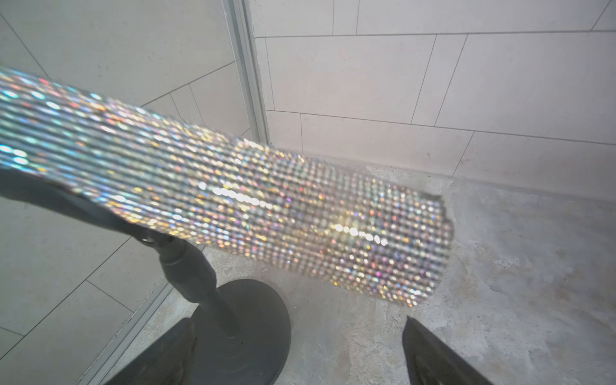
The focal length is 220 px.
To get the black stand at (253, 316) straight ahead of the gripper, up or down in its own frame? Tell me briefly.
It's down.
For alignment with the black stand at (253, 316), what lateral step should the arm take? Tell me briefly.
5.1 centimeters to the left, roughly.
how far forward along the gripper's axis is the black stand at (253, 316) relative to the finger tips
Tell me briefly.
8.9 centimeters.
